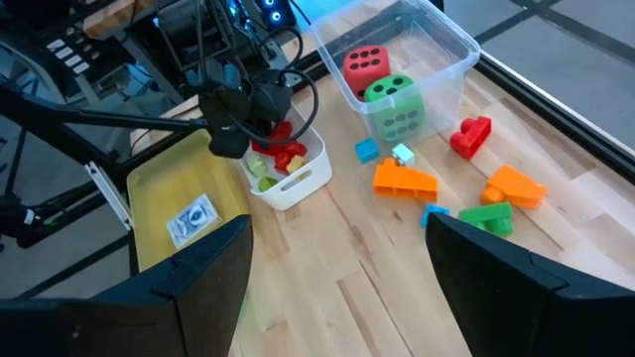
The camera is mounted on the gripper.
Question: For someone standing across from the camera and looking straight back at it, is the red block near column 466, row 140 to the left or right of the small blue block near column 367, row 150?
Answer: left

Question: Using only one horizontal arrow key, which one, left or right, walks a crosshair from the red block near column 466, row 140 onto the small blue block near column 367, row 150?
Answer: left

